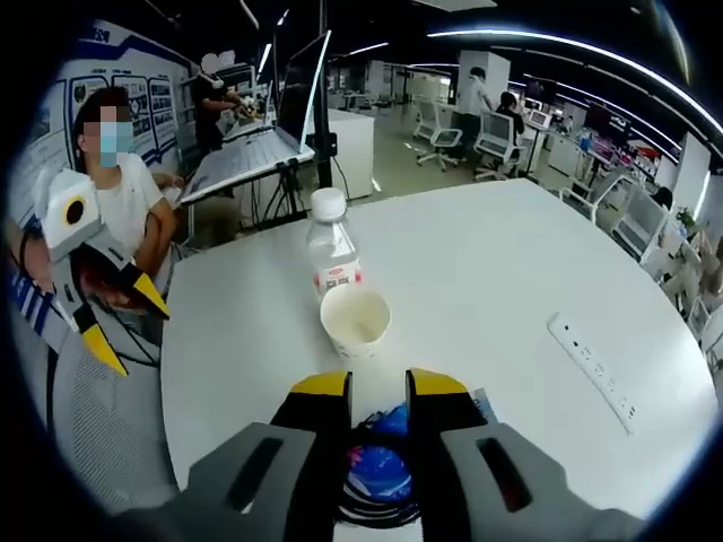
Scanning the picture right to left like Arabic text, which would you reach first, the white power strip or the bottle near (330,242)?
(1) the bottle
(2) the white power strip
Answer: 2
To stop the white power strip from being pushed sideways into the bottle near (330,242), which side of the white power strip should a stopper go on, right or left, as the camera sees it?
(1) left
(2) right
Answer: 1
